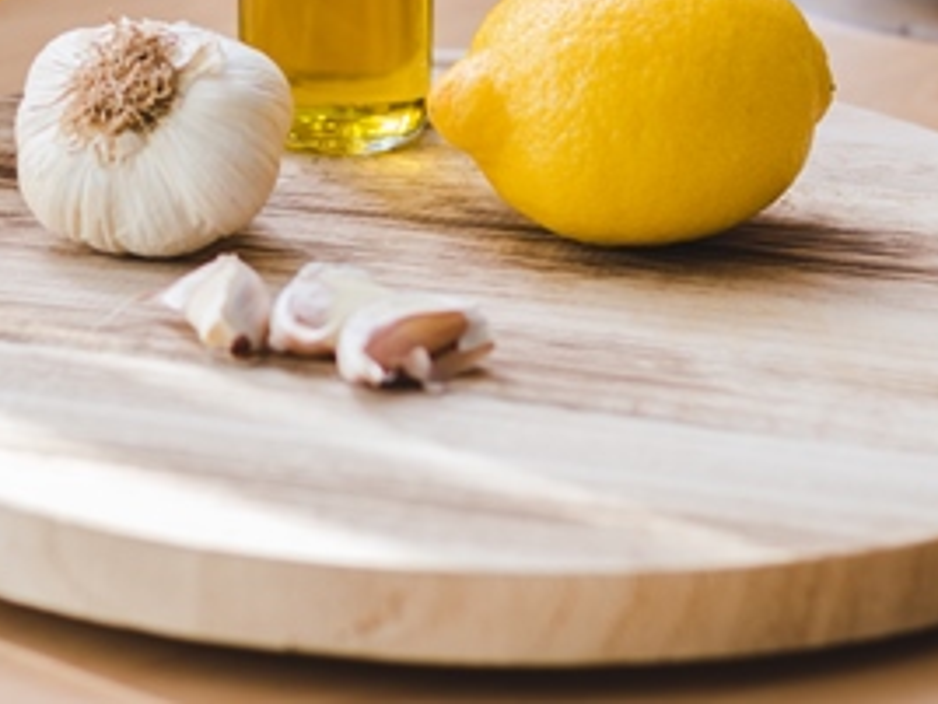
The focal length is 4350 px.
[INFO] range the round wooden cutting board @ (516, 481) to the garlic clove @ (411, 341): 0.046 metres
[INFO] depth reading for the garlic clove @ (411, 341): 0.886 metres
[INFO] real distance the spot at pixel (99, 113) to the yellow lemon @ (638, 96): 0.116 metres
[INFO] the yellow lemon @ (638, 96) range from camera: 0.936 metres
[INFO] depth at the round wooden cutting board @ (516, 481): 0.852 metres
[INFO] the spot at pixel (99, 113) distance from viewpoint: 0.943 metres
[INFO] the spot at pixel (61, 474) / the spot at pixel (544, 236) distance: 0.158 metres
